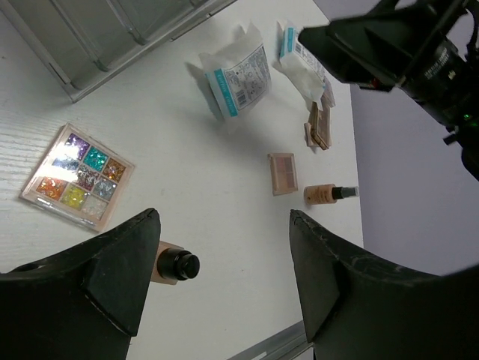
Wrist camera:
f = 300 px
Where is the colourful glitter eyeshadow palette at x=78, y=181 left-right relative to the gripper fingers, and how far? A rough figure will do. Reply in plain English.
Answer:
5 inches to the left to line up with the colourful glitter eyeshadow palette at x=78, y=181.
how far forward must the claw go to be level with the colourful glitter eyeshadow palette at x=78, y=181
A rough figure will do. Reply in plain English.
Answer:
The colourful glitter eyeshadow palette at x=78, y=181: 3 inches.
